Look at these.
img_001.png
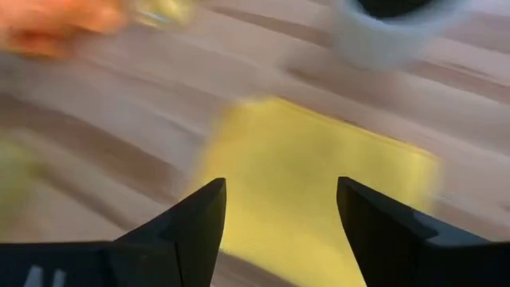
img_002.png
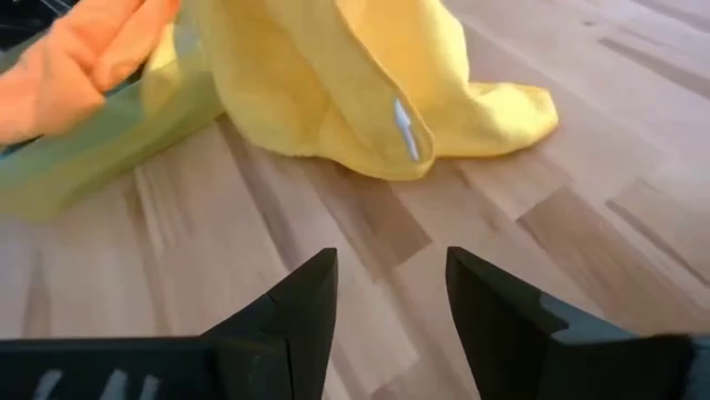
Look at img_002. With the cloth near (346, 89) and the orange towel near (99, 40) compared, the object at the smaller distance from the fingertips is the cloth.
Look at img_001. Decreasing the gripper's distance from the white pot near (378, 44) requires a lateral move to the right.
